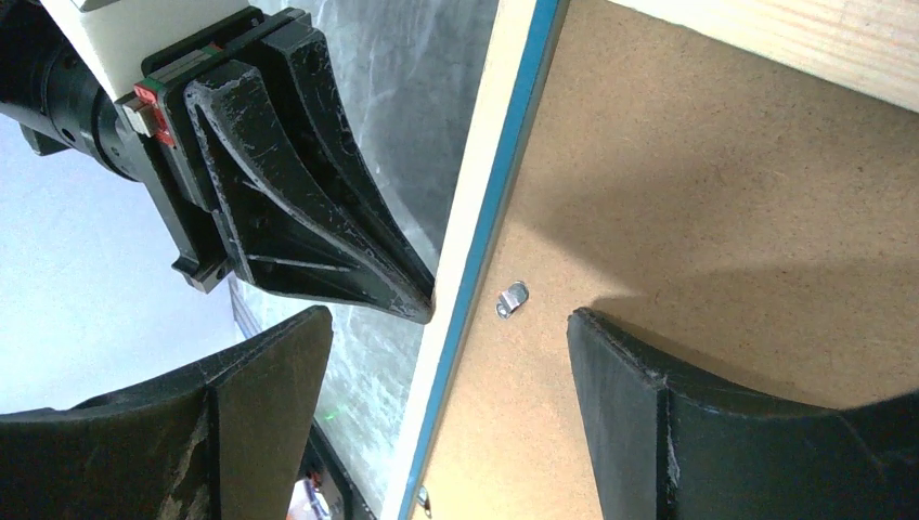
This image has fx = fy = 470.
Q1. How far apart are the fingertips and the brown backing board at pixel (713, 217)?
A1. 80 mm

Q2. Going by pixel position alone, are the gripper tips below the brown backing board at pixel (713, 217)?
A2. yes

